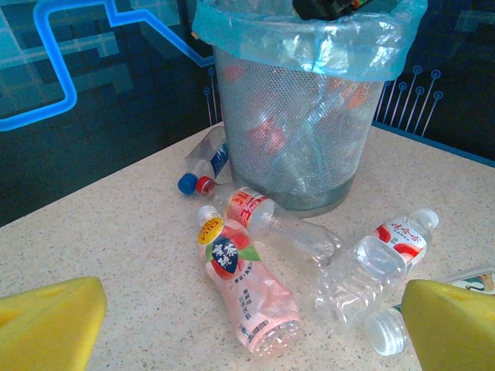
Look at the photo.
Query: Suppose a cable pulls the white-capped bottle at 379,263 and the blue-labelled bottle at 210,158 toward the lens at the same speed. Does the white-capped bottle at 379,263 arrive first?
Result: Yes
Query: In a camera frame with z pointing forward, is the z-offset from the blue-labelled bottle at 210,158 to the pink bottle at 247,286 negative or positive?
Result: Negative
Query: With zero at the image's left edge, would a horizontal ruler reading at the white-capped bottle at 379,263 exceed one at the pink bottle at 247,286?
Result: Yes
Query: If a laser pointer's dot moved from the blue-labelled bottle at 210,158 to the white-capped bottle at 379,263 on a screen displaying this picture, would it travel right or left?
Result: Right
